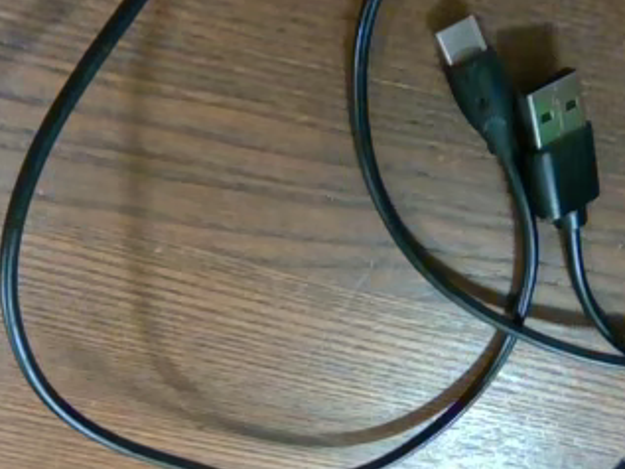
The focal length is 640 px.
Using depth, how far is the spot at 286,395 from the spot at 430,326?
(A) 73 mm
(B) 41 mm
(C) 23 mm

B

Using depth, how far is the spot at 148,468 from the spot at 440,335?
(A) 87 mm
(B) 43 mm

A

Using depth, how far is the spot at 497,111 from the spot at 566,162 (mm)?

18 mm.

